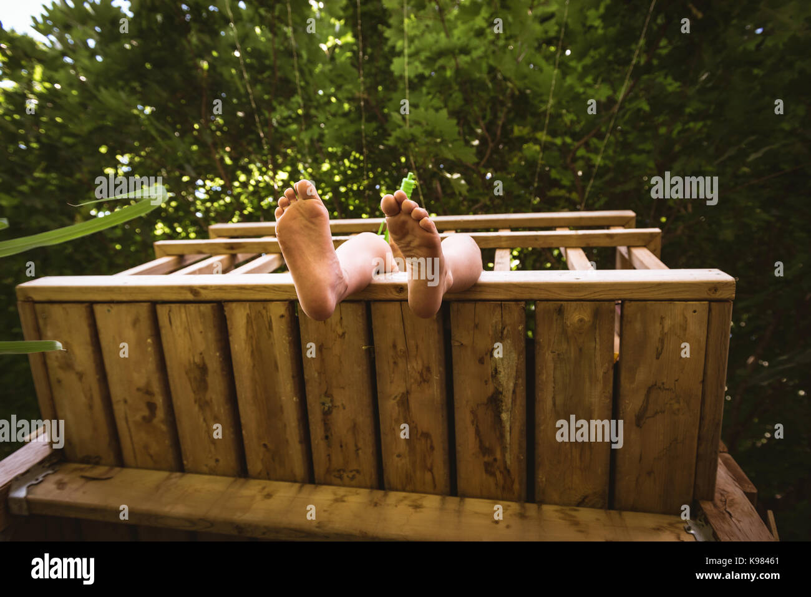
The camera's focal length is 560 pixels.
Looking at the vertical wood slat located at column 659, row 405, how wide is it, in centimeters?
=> 15 cm
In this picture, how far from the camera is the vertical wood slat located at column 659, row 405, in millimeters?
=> 1026 mm
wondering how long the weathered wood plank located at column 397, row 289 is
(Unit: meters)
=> 1.34 m
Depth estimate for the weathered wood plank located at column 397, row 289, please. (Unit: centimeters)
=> 107 cm
